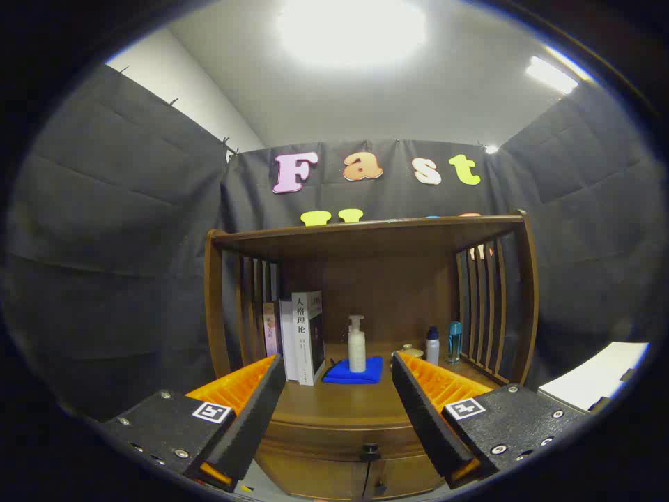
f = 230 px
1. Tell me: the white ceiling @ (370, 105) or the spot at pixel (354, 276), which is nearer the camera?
The spot at pixel (354, 276)
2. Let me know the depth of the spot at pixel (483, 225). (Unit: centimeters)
About 32cm
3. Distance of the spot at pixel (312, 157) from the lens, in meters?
About 1.29m
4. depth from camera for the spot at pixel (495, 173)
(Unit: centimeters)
About 115cm
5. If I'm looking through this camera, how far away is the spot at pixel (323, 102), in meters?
About 1.92m
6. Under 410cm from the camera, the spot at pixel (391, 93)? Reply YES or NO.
YES
